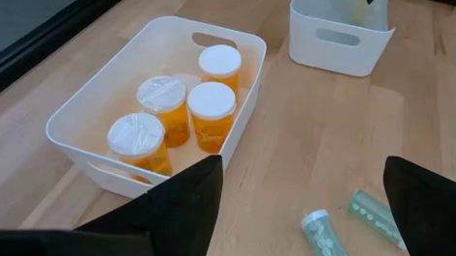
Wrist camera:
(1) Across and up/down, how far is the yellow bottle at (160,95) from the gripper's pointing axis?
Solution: To center the yellow bottle at (160,95) on the tool axis, the gripper moves 119 millimetres to the left and 23 millimetres down.
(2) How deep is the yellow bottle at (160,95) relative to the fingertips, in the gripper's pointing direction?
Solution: The approach-axis offset between the TCP and the yellow bottle at (160,95) is 193 millimetres.
